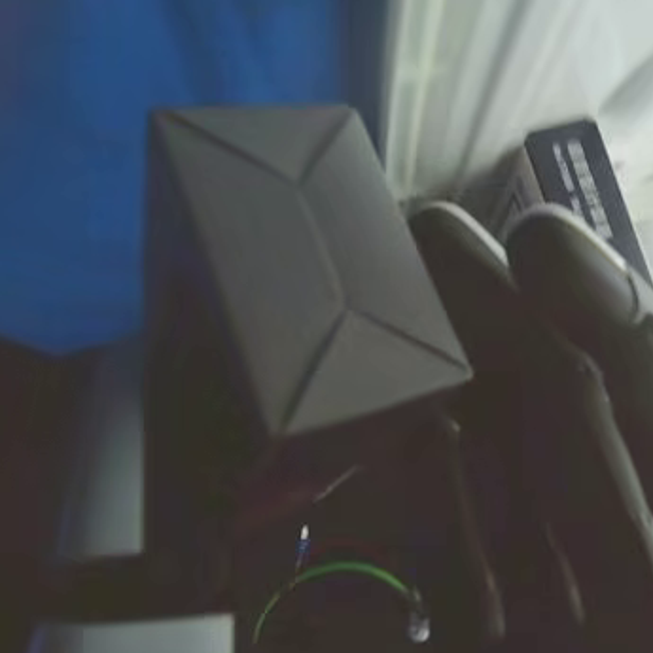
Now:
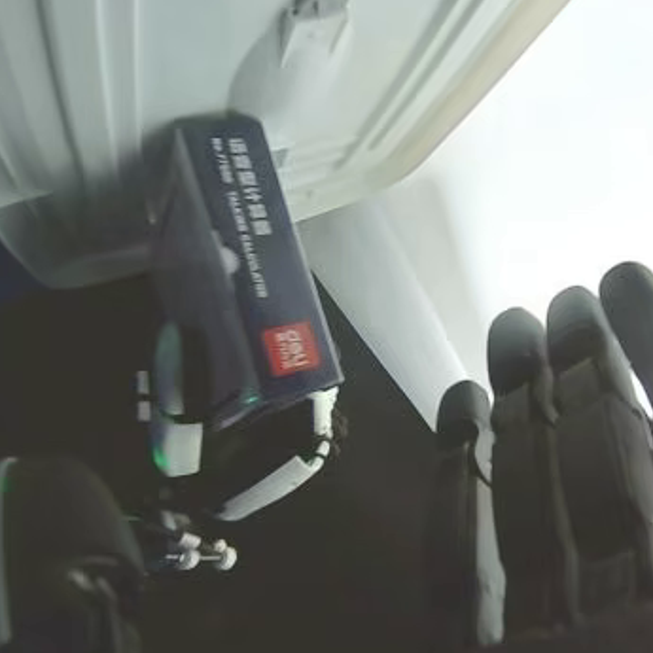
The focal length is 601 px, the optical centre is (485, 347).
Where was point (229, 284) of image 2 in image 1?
moved
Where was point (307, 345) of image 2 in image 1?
moved
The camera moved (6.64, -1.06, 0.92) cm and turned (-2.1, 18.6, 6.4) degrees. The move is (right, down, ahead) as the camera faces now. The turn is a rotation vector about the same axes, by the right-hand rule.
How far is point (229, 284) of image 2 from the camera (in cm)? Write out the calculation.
Same point in image 1: it moved, so can't triangulate
Depth ≈ 25.7 cm
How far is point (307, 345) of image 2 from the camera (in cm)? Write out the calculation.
Same point in image 1: it moved, so can't triangulate
Depth ≈ 26.7 cm
